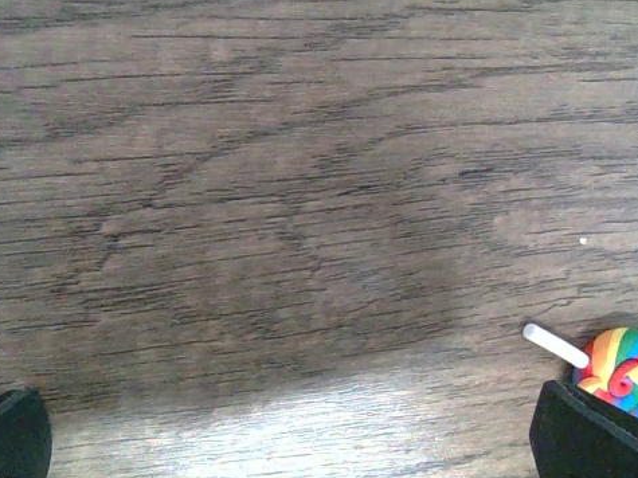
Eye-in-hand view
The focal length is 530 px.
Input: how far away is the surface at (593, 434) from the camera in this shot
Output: Roughly 79 millimetres
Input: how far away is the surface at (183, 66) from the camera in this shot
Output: Roughly 92 millimetres
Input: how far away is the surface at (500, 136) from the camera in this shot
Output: Roughly 112 millimetres
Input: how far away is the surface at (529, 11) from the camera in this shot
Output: Roughly 109 millimetres
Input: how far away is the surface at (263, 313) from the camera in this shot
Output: Roughly 105 millimetres
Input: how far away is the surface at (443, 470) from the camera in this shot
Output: Roughly 124 millimetres
